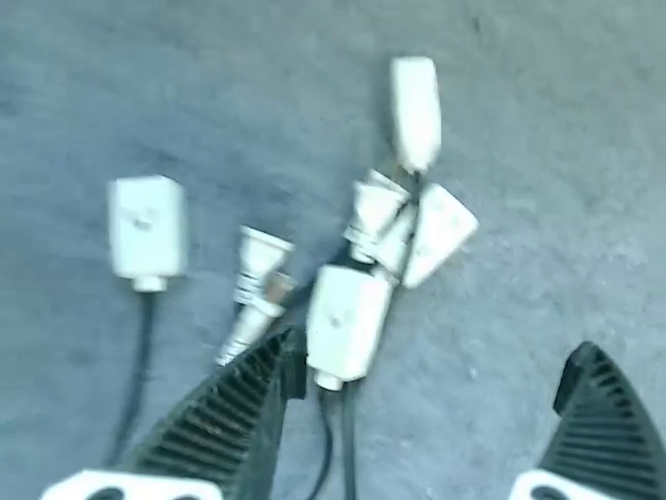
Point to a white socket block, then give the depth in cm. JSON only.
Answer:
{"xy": [343, 318], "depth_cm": 21.7}

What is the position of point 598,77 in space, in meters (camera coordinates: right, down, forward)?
(0.145, -0.098, 0.267)

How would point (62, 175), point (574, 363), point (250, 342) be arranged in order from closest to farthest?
point (574, 363), point (250, 342), point (62, 175)

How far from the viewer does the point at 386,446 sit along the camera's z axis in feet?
0.772

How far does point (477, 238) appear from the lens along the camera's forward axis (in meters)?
0.251

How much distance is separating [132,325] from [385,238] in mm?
137

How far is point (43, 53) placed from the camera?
0.263 m

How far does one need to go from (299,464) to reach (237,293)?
0.090 m

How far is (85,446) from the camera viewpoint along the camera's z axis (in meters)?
0.232

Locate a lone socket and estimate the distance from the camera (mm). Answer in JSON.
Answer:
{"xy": [148, 224], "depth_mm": 231}

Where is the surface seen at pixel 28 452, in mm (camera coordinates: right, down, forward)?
(-156, 100, 231)

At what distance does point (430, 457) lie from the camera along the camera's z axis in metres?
0.235

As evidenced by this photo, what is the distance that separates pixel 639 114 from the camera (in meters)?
0.264

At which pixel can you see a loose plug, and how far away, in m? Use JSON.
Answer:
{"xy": [255, 273], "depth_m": 0.239}

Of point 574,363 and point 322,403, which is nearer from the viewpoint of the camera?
point 574,363

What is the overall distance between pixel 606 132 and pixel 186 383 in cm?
26.2

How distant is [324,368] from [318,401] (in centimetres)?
3.0

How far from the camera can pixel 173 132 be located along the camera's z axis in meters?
0.258

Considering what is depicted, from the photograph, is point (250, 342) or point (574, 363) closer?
point (574, 363)

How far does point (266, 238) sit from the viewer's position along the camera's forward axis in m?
0.236
